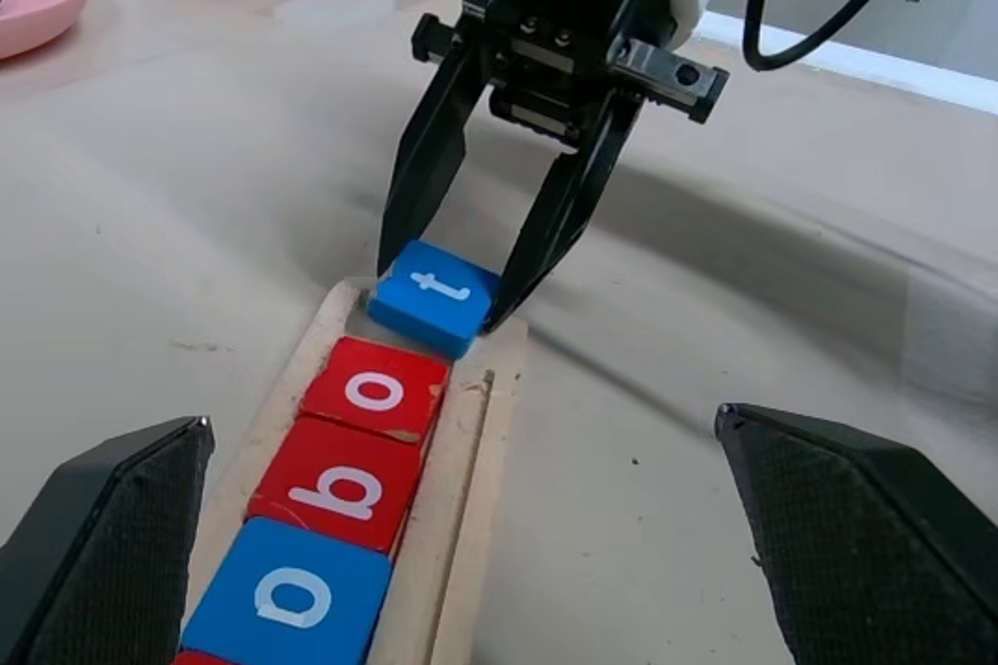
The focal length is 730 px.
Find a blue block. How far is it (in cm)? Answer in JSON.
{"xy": [288, 608], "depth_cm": 13.9}
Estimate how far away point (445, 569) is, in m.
0.15
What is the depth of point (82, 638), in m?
0.06
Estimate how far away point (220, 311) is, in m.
0.22
